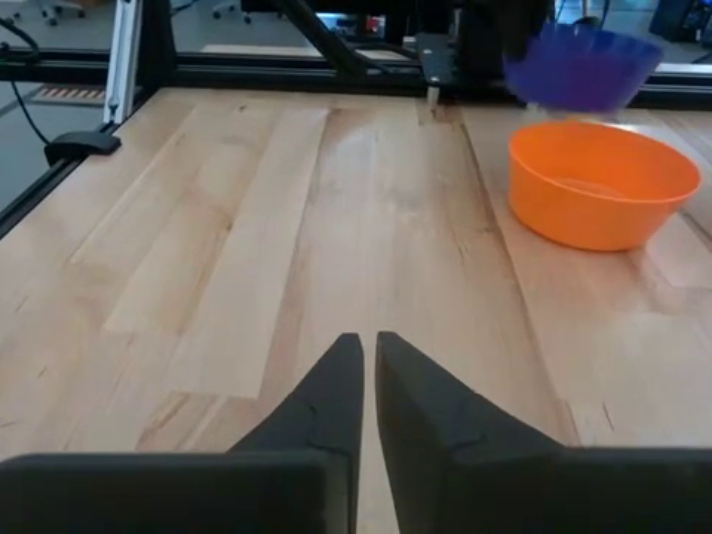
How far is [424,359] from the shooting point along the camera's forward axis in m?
0.091

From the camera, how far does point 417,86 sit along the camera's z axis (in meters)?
0.527

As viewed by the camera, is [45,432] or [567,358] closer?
[45,432]

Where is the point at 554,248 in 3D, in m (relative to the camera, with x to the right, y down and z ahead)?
(0.127, -0.012, 0.322)

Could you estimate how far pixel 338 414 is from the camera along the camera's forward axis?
6.7cm

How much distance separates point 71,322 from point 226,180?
0.168m

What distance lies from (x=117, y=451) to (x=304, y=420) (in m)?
0.165

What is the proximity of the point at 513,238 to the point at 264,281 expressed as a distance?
16.7cm

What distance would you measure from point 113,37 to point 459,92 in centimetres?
35.4

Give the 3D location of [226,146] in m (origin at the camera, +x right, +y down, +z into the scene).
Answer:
(-0.115, -0.107, 0.423)

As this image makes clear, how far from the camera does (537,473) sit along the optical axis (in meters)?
0.043

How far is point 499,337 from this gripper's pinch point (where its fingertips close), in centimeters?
16.3

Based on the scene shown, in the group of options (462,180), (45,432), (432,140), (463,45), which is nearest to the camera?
(45,432)

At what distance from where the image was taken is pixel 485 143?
0.445 meters

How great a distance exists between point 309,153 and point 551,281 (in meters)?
0.224

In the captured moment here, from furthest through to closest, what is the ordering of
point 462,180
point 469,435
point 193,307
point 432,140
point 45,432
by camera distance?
1. point 432,140
2. point 462,180
3. point 193,307
4. point 45,432
5. point 469,435

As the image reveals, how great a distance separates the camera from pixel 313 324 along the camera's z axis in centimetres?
25.5

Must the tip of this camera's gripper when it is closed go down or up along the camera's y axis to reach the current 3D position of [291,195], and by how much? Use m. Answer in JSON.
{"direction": "up", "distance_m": 0.073}

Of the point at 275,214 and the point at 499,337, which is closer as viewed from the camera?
the point at 499,337

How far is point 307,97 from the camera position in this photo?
0.523 metres

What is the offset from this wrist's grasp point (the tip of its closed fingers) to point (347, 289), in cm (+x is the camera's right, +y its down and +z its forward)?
(-0.9, -0.6, 16.9)

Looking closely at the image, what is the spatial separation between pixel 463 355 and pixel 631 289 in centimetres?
12.2

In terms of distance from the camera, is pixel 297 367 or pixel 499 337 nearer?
pixel 297 367

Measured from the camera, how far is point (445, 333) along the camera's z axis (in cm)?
25.6

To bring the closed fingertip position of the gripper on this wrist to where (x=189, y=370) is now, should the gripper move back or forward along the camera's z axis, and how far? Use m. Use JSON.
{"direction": "forward", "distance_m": 0.117}

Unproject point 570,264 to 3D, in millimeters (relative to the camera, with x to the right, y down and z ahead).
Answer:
(133, -1, 309)

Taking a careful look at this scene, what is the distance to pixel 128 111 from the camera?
465 millimetres
